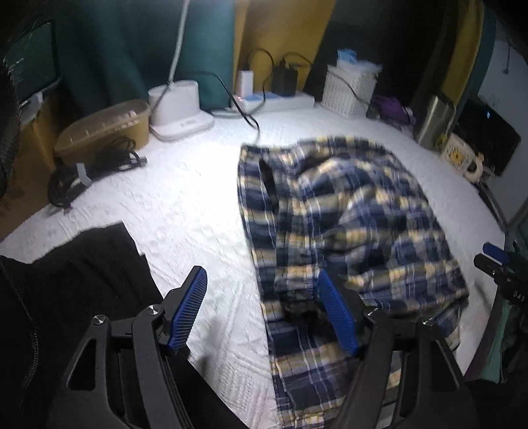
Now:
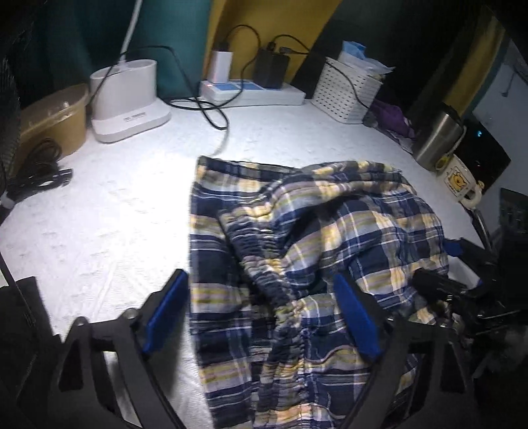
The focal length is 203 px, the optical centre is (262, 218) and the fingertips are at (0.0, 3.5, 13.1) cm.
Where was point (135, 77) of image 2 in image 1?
[183, 94]
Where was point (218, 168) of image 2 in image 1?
[255, 150]
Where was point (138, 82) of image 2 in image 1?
[185, 97]
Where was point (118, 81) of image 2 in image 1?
[171, 97]
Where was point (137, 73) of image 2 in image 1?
[184, 91]
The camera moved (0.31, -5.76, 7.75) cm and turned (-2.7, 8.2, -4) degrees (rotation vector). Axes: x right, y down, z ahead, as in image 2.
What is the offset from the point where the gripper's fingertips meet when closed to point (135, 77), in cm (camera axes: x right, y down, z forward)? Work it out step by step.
In image 1: (183, 94)
Lens distortion: too large to triangulate
Estimated depth ≈ 16.3 cm
Right of the camera ≈ -15.4 cm
Down from the camera ≈ -17.1 cm
Offset = (right, down, depth) - fingertips = (-15.4, -17.1, 16.3) - (0.0, 3.5, 13.1) = (-15.4, -20.6, 3.2) cm
If I closed now, would that point be between the fingertips? no
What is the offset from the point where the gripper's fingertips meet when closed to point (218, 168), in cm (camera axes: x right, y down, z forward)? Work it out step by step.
In image 1: (255, 150)
Lens distortion: small
With the camera's turn undone = (255, 150) rotated by (2.7, -8.2, 4) degrees = (231, 137)
Shift in y = 137 - 168 = -31 px
Pixels from centre = 137 - 218 = -81 px
Depth = (focal length * move down - pixels from centre * move ahead) / shift = (203 * (-5.76) - (-81) * 7.75) / (-31) = (-1169.28 - (-627.75)) / (-31) = -541.53 / (-31) = 17.5 cm
Right of the camera ≈ -3.9 cm
Down from the camera ≈ -4.5 cm
Offset = (right, down, depth) - fingertips = (-3.9, -4.5, 17.5) - (0.0, 3.5, 13.1) = (-3.9, -8.0, 4.4) cm
If I closed now, would that point be between the fingertips? no
